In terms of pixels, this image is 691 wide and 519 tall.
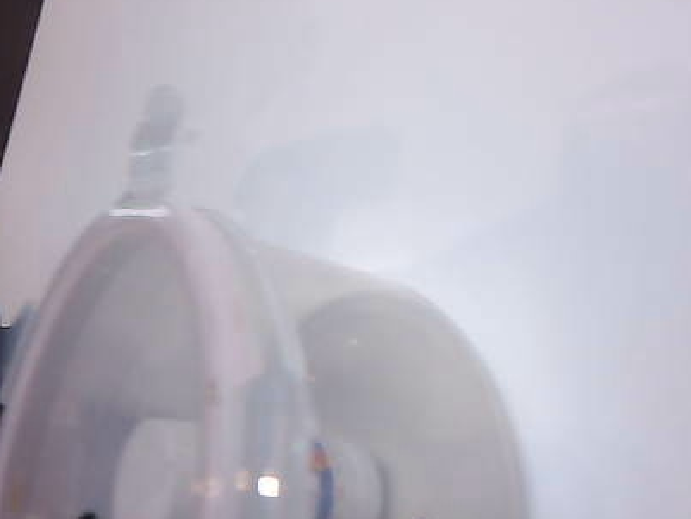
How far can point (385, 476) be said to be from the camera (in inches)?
9.16

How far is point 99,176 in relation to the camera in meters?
0.529

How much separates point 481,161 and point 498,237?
0.025 metres

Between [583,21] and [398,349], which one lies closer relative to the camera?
[583,21]

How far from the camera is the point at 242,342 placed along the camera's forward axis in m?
0.152

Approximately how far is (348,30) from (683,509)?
0.210 metres

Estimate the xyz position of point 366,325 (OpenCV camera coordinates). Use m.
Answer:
(0.007, 0.021, 0.254)

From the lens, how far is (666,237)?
175 mm

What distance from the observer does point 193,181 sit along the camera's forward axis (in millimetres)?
394

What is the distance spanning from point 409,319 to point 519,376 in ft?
0.151

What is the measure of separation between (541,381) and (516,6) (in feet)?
0.359

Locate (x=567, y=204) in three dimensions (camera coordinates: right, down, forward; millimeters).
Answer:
(56, -14, 198)

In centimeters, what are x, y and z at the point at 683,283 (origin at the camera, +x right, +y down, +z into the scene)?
(7.2, 0.5, 16.9)

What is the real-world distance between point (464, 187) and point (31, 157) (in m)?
0.582

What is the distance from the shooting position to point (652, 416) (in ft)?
0.555

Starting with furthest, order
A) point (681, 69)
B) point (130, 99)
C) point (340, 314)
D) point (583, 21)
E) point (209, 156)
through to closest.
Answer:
point (130, 99) > point (209, 156) > point (340, 314) > point (583, 21) > point (681, 69)

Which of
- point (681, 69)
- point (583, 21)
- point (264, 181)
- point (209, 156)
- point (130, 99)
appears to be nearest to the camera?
point (681, 69)

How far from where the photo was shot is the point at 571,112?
0.667 ft

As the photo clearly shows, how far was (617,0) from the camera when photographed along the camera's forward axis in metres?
0.199

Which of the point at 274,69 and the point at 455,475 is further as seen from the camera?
the point at 274,69

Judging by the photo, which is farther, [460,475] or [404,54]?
[404,54]

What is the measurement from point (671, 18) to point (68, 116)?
0.544m

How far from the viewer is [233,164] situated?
36.2 centimetres
